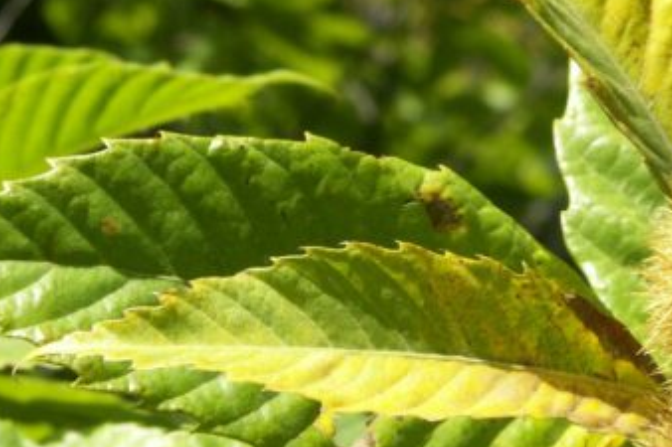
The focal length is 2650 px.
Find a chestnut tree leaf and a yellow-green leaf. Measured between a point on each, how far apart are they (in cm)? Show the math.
Chestnut tree leaf: pixel (229, 231), depth: about 42.1 cm
Yellow-green leaf: pixel (394, 340), depth: about 40.6 cm
Difference in the image plane: about 3.2 cm
Depth difference = 42.1 - 40.6 = 1.5 cm
Straight-line distance = sqrt(difference in the image plane^2 + depth difference^2) = sqrt(3.2^2 + 1.5^2) = 3.5 cm
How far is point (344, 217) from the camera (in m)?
0.427
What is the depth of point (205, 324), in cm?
38.9
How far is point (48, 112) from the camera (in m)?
0.538
